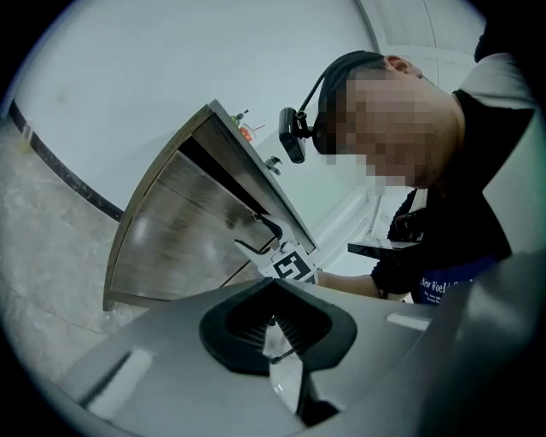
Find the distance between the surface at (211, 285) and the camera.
Approximately 42.9 cm
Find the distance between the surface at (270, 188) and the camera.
Approximately 30.6 cm
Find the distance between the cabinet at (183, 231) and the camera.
Approximately 25.4 cm
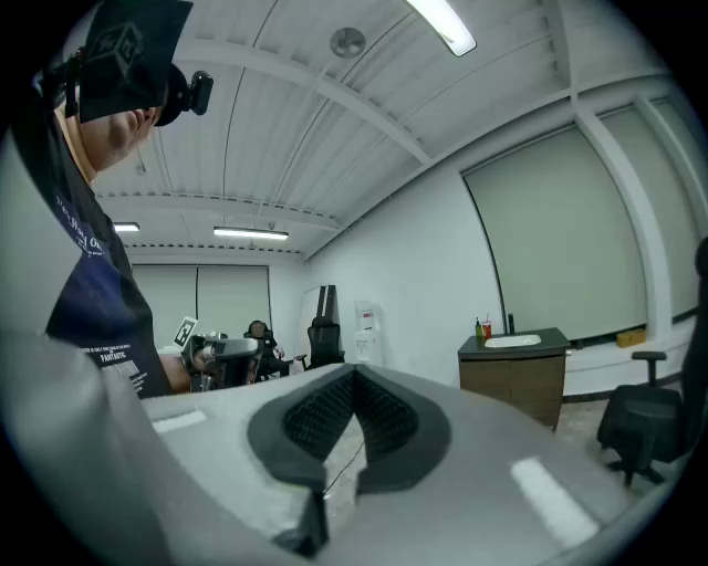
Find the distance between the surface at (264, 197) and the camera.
Approximately 194.9 cm
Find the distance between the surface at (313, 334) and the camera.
Approximately 236.0 cm
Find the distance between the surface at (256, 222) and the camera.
Approximately 247.5 cm
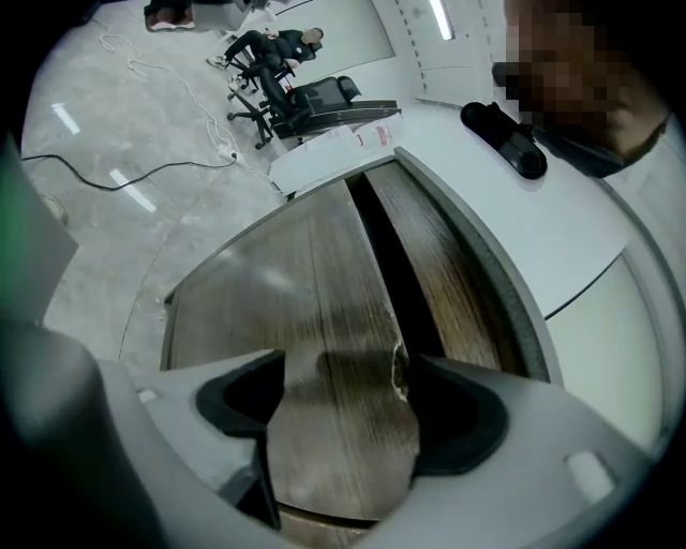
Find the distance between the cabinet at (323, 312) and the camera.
Approximately 13.6 cm
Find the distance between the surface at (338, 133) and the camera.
Approximately 109.4 cm
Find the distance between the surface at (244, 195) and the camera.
Approximately 93.6 cm
